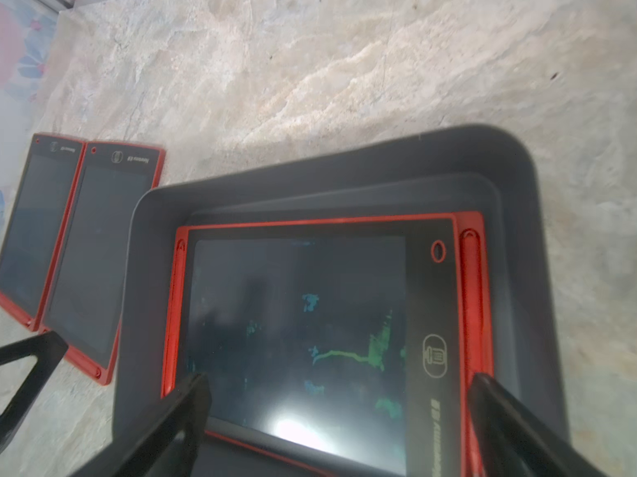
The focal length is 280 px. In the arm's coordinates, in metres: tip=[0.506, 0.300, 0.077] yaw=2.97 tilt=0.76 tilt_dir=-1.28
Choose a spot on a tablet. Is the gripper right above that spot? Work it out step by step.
Tablet: at (330, 320)
Where the gripper would land: (393, 347)
Offset right in the picture ≈ -0.042 m
Offset up in the picture ≈ 0.013 m
Picture right, in the arm's axes = (cos(yaw), sin(yaw)) = (cos(2.97), sin(2.97)) = (-0.985, 0.171)
Picture up, in the arm's axes = (-sin(yaw), cos(yaw)) = (-0.171, -0.985)
Move = offset right · picture right + offset up · picture up = -0.042 · (-0.985, 0.171) + 0.013 · (-0.171, -0.985) = (0.039, -0.020) m
Target = tip + move = (0.506, 0.300) + (0.039, -0.020) = (0.545, 0.280) m
Distance to move = √(0.039² + (-0.020)²) = 0.044 m
Lined up (within 0.02 m)? 0.044 ≥ 0.02, so no
